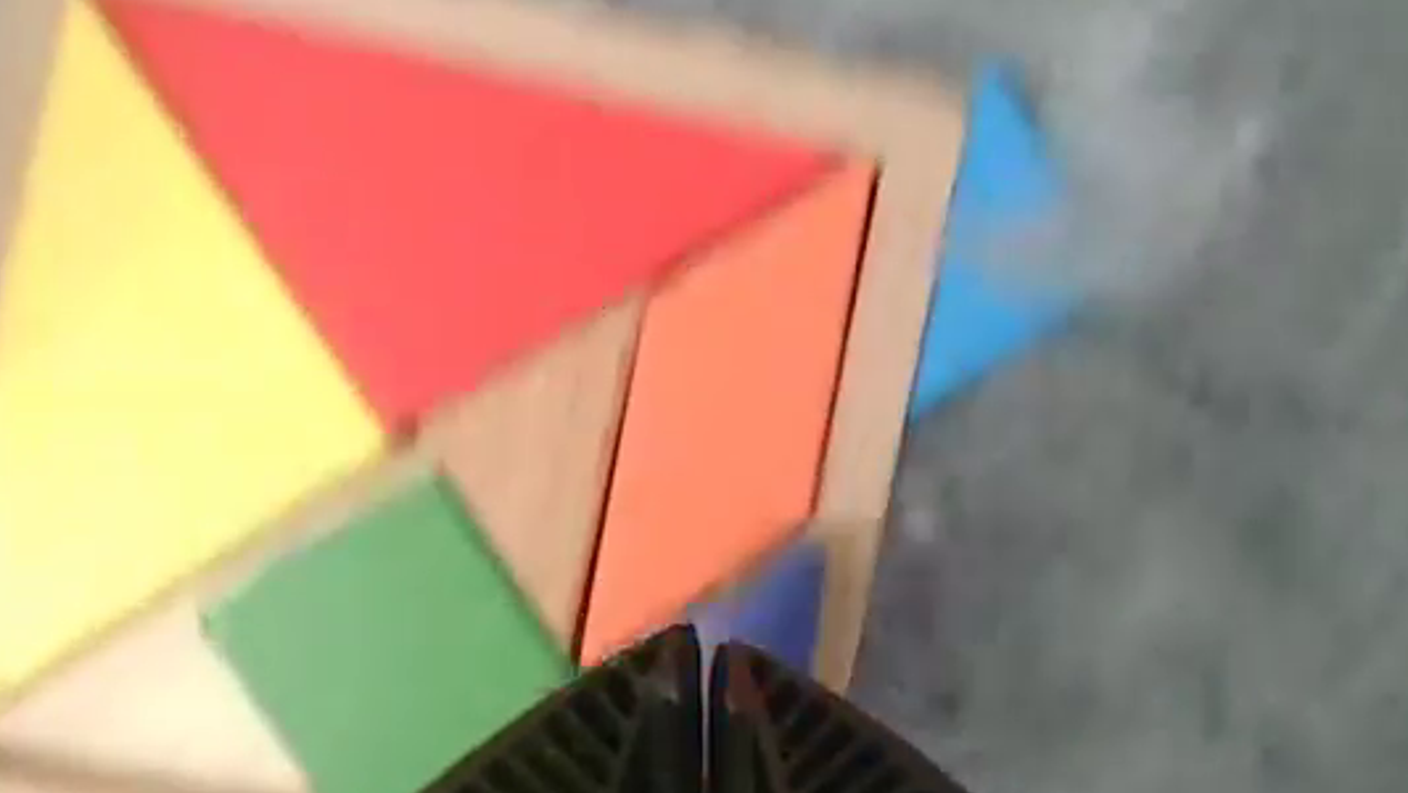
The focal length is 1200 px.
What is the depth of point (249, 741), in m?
0.159
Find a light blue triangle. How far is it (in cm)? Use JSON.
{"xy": [991, 305], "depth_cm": 15.9}
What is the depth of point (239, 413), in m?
0.150
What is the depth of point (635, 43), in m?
0.152
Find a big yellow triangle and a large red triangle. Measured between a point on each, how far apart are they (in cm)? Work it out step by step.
Big yellow triangle: at (165, 408), depth: about 14.9 cm
Large red triangle: at (445, 210), depth: about 15.1 cm
Gap in the image plane: about 4.2 cm
Depth gap = 15.1 - 14.9 = 0.2 cm
Distance = sqrt(gap in the image plane^2 + depth gap^2) = sqrt(4.2^2 + 0.2^2) = 4.2 cm
